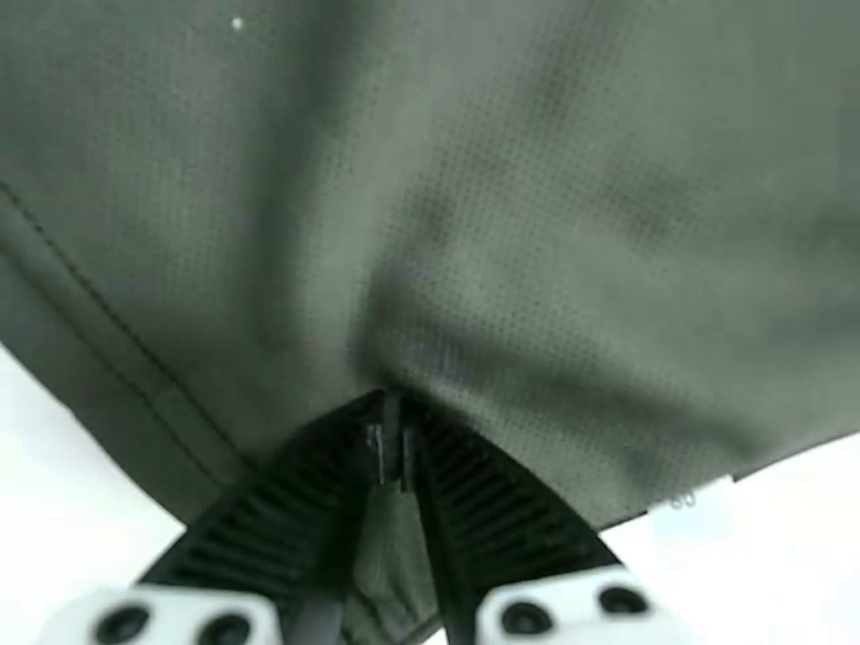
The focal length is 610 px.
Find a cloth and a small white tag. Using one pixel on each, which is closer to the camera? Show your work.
Cloth: pixel (559, 218), depth ≈ 11.2 cm
Small white tag: pixel (694, 516), depth ≈ 13.6 cm
Depths: 11.2 < 13.6
Closer: cloth
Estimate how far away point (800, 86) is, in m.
0.108
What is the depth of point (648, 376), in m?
0.120
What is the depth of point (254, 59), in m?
0.103
